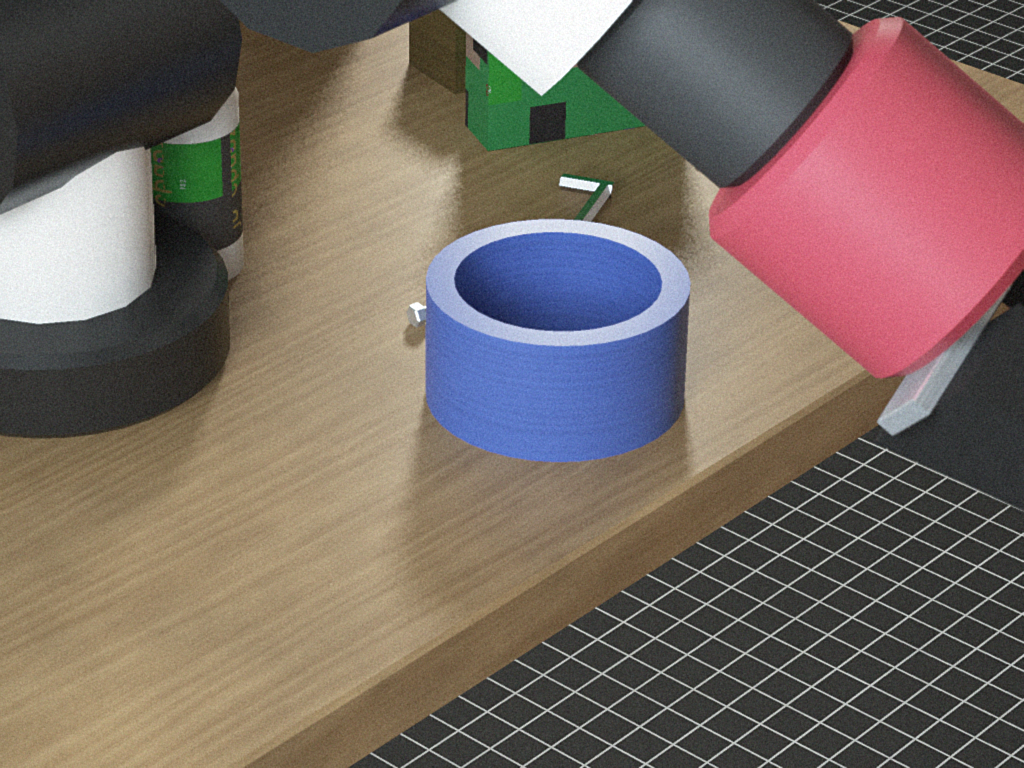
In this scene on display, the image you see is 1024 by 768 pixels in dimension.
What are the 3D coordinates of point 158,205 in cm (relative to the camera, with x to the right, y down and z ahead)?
(-13.7, -6.9, 118.0)

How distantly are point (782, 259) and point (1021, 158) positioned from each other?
0.064 meters

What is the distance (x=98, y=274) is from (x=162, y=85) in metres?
0.076

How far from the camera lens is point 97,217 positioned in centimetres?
108.6

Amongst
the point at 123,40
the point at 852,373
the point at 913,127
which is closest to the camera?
the point at 913,127

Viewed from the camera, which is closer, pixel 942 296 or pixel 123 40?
pixel 942 296

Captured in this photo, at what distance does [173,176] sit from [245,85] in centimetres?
19.6

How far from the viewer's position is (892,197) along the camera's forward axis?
74.4 centimetres

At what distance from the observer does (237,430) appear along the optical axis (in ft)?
3.624

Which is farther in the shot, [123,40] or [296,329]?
[296,329]

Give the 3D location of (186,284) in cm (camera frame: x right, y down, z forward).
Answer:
(-12.1, -3.7, 112.6)

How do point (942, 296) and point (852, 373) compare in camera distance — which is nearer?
point (942, 296)

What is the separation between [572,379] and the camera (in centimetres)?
107.2

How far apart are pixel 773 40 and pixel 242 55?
0.667 meters

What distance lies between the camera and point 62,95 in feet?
3.394

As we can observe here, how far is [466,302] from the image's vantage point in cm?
113.2

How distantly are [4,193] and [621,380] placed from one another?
0.740 ft

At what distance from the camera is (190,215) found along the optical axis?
118.0 cm

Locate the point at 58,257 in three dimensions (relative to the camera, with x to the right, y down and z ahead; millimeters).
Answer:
(-162, -45, 1087)

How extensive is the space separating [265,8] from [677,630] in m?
1.328

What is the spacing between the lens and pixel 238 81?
136.3cm

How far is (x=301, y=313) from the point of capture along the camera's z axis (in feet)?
3.873

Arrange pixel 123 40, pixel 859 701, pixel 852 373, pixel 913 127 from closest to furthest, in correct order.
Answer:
pixel 913 127
pixel 123 40
pixel 852 373
pixel 859 701
